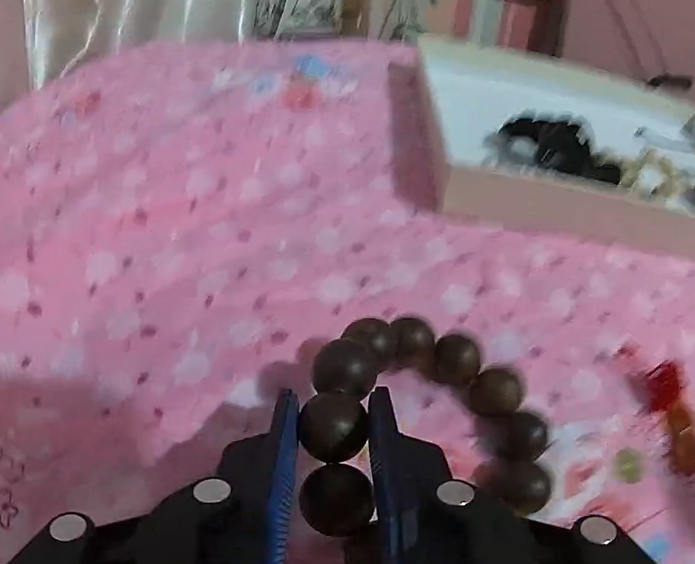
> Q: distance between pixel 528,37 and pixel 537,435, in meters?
1.38 m.
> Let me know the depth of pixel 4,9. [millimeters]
261 mm.
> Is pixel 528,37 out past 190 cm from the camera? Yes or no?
No.
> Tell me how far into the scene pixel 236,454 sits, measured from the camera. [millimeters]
88 mm.
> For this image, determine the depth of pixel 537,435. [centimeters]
14 cm.
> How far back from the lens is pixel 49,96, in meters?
0.33 m.
